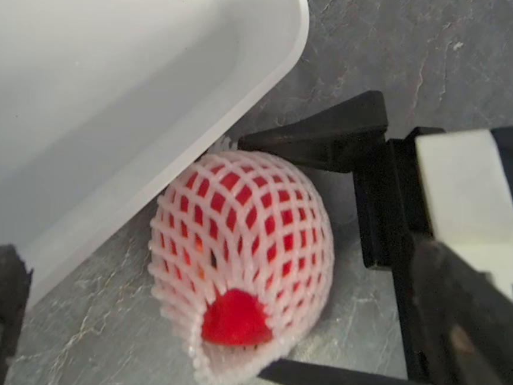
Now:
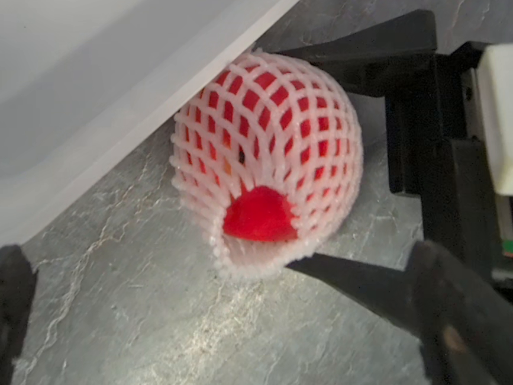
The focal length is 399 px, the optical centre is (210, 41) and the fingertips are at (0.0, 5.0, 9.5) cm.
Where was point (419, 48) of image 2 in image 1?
[373, 126]
